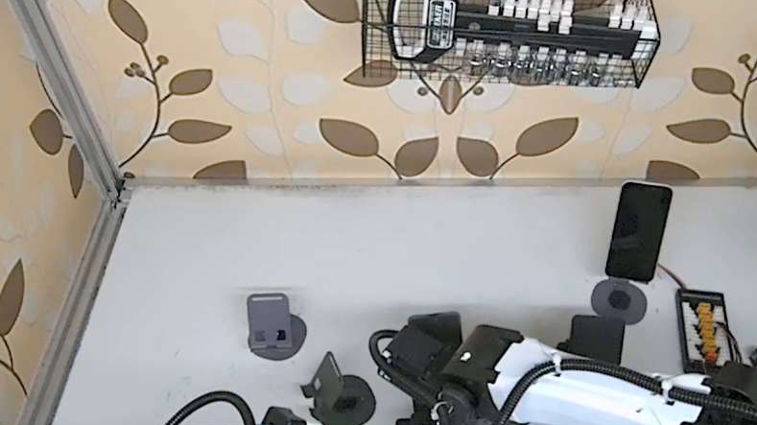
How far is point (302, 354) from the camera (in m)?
1.019
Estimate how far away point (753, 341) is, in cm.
101.2
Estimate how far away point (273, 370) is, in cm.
98.9
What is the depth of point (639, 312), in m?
1.065
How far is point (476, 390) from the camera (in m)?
0.625
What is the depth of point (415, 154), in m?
1.220
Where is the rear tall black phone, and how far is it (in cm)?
(633, 251), 99.6 cm
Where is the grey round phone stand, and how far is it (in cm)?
(273, 332), 99.0 cm
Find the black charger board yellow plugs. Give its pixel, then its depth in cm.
(706, 338), 100.9 cm
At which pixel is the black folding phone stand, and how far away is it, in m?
(591, 336), 0.915 m
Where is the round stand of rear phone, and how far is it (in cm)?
(622, 299), 107.4 cm
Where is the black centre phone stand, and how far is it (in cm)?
(446, 324), 90.8 cm
